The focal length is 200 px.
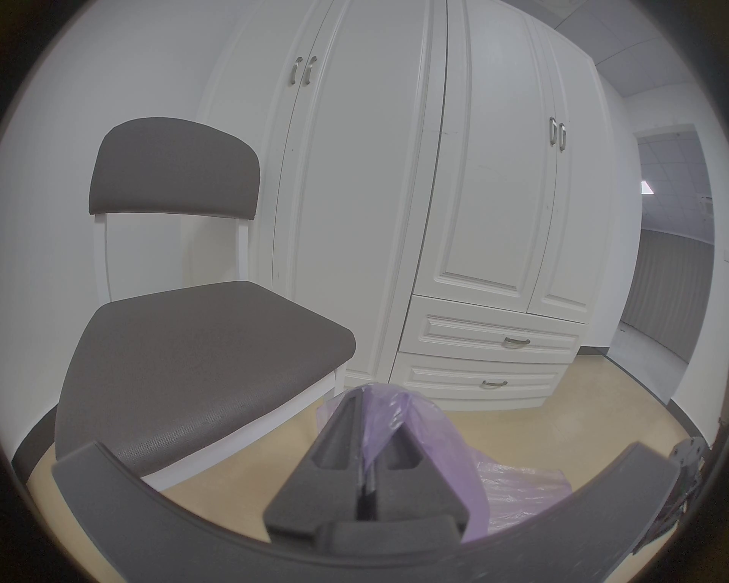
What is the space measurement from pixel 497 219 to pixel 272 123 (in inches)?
26.62

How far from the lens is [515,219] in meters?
0.446

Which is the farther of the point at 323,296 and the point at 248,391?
the point at 323,296

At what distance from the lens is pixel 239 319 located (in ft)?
0.876

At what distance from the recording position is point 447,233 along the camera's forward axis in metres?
0.475

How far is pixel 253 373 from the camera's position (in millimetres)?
171

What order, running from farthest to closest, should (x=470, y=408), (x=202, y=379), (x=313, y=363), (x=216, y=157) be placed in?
(x=470, y=408), (x=216, y=157), (x=313, y=363), (x=202, y=379)

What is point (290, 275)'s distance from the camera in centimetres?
53.6

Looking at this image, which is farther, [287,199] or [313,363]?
[287,199]

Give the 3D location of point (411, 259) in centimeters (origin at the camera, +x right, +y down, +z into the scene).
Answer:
(12.4, -8.7, 50.1)

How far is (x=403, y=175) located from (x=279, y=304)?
41.3cm

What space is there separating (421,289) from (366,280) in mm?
150

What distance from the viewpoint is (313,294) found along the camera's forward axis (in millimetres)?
548

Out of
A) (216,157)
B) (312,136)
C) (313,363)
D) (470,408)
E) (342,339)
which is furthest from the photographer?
(470,408)

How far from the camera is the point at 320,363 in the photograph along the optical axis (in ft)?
0.732

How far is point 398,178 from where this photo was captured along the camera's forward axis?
1.456ft

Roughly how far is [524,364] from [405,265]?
1.943ft

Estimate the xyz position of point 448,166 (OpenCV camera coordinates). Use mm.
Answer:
(216, -320, 424)

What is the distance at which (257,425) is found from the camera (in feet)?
0.576

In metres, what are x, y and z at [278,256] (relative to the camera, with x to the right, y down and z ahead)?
(-0.238, -0.102, 0.521)

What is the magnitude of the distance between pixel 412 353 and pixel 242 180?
0.662 m

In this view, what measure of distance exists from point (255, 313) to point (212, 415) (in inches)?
7.70

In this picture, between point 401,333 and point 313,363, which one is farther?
point 401,333
